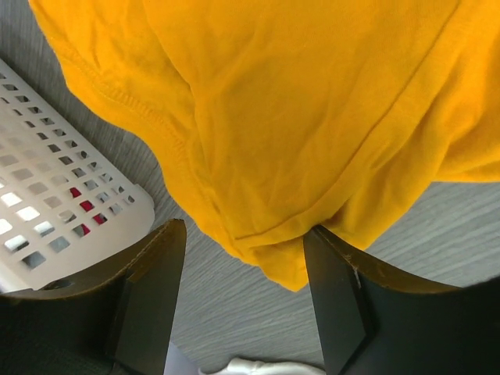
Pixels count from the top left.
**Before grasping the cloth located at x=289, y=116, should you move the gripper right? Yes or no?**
Yes.

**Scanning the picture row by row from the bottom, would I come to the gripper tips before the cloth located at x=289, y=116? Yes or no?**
Yes.

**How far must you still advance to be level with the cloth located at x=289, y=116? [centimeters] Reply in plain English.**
Projected onto the approach axis, the distance from the fingertips to the cloth located at x=289, y=116 comes to 2.2 cm.

